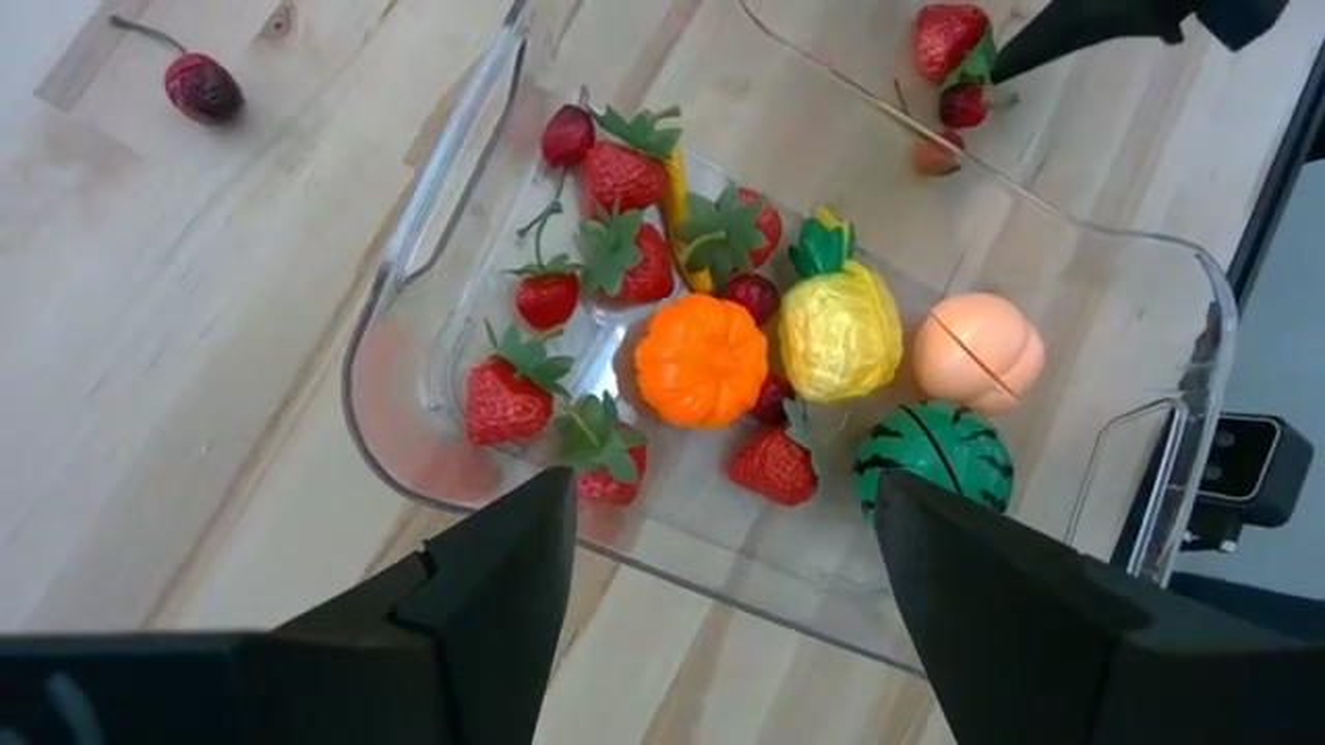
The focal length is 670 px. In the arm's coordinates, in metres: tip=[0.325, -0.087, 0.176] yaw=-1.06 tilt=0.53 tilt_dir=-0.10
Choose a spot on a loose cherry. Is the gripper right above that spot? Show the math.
Loose cherry: at (201, 87)
Going straight down, the gripper lands at: (561, 458)
Error right in the image ≈ -0.125 m
Error up in the image ≈ 0.126 m
Image right, in the arm's axes = (cos(yaw), sin(yaw)) = (cos(-1.06), sin(-1.06)) = (0.489, -0.872)
Image up, in the arm's axes = (-sin(yaw), cos(yaw)) = (0.872, 0.489)
Move = error right · image right + error up · image up = -0.125 · (0.489, -0.872) + 0.126 · (0.872, 0.489) = (0.049, 0.171) m
Target = tip + move = (0.325, -0.087) + (0.049, 0.171) = (0.374, 0.084) m
Distance to move = √(0.049² + 0.171²) = 0.178 m
Lined up (within 0.02 m)? 0.178 ≥ 0.02, so no
